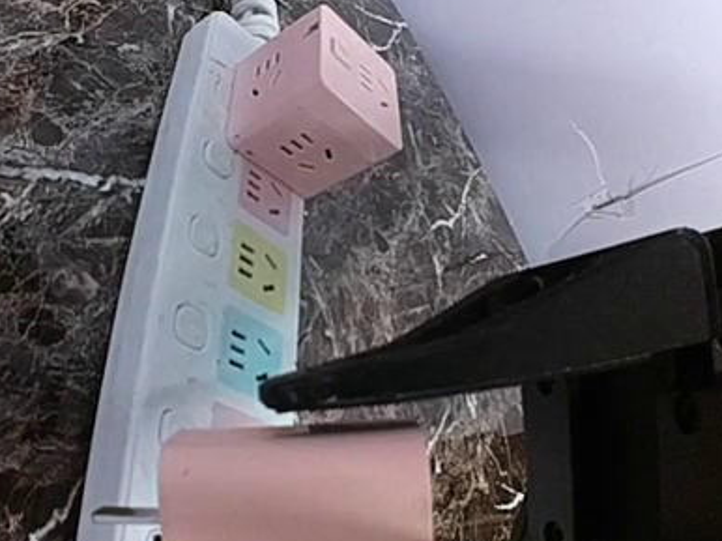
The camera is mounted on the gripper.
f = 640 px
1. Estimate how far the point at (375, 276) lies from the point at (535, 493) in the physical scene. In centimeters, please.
26.6 centimetres
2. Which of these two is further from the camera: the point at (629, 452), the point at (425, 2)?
the point at (425, 2)
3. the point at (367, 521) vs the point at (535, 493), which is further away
the point at (535, 493)
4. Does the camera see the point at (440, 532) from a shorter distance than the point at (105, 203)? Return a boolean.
false
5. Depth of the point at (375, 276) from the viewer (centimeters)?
41.3 centimetres
